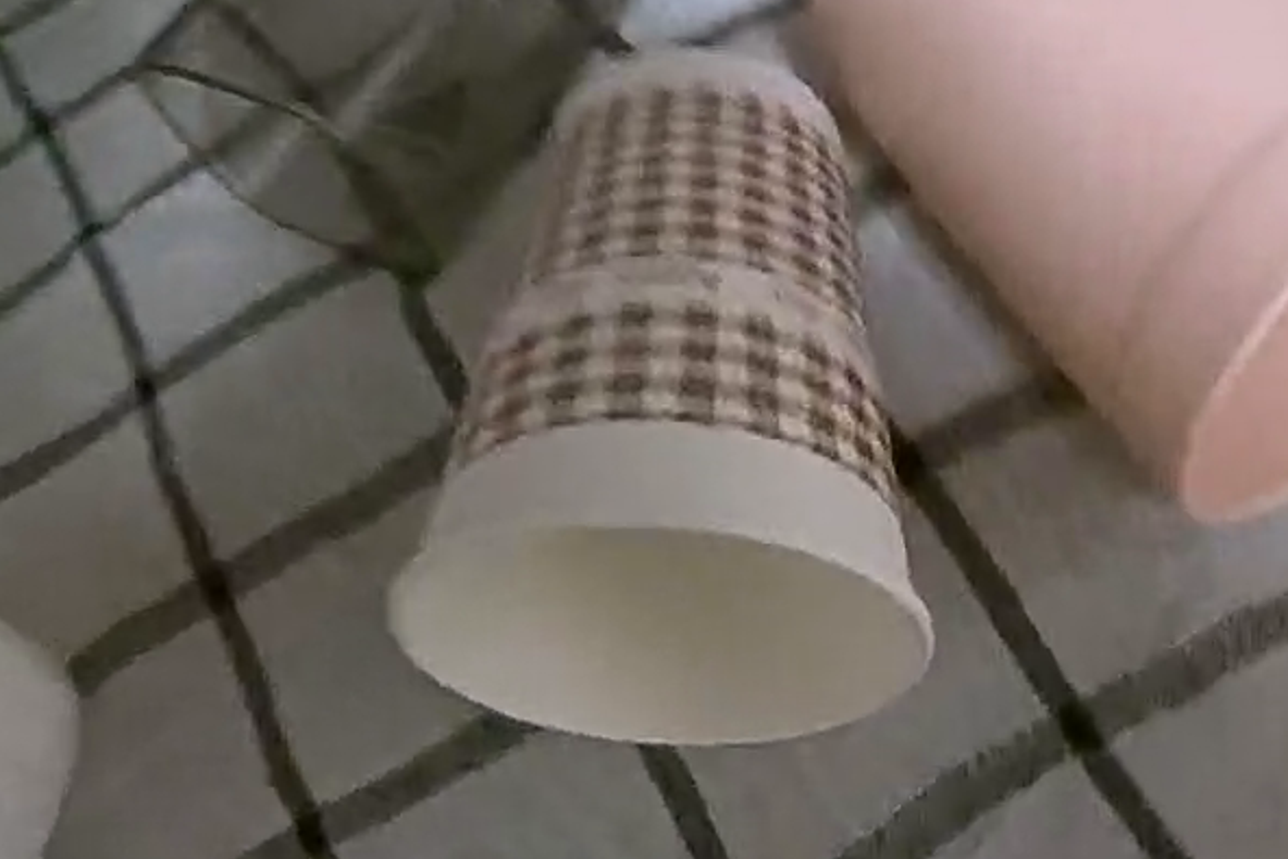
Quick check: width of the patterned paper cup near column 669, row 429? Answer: 2.3 in
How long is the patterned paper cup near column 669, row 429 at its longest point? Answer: 4.1 in
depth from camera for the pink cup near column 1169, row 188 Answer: 6.3 in
